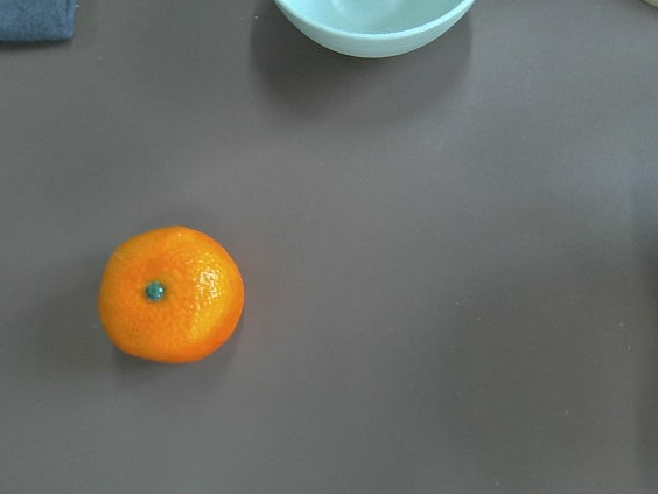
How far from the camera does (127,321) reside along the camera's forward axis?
0.861 ft

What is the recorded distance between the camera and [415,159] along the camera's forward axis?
31.9cm

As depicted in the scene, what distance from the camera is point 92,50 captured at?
34.9 cm

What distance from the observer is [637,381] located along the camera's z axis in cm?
28.8

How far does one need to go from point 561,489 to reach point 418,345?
0.346 ft

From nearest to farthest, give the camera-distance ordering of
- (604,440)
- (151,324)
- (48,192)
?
(151,324) < (604,440) < (48,192)

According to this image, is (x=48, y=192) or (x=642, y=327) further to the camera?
(x=48, y=192)

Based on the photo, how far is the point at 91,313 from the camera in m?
0.317

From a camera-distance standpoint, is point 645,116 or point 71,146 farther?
point 71,146

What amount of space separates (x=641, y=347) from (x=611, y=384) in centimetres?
2.6

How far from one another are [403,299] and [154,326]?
0.438 ft

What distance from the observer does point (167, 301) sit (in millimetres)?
260

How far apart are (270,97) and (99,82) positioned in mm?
109

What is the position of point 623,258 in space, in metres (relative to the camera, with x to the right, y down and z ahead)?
(0.166, 0.007, 0.300)

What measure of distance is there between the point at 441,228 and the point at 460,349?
0.070 meters

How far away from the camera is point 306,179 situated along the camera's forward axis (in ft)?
1.058

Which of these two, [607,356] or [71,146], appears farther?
[71,146]

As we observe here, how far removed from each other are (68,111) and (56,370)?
15.9 cm

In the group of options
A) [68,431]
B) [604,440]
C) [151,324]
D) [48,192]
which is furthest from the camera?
[48,192]

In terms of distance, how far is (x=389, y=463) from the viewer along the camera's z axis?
0.290 meters

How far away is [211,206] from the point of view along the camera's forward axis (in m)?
0.324

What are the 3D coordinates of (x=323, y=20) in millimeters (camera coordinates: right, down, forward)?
(-3, -137, 327)

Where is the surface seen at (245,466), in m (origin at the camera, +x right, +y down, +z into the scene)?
(-0.045, 0.120, 0.296)
